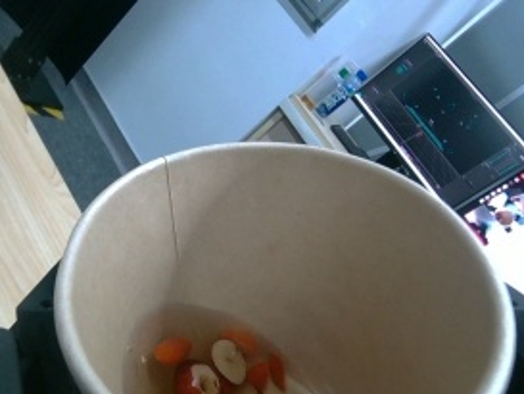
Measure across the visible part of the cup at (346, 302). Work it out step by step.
Physical size: about 7.3 cm
Opposite edges: (54, 302), (507, 302)
Size in the image = 507 - 54 = 453 px
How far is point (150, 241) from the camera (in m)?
0.096
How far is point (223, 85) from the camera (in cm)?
154.1
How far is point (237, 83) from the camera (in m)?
1.515
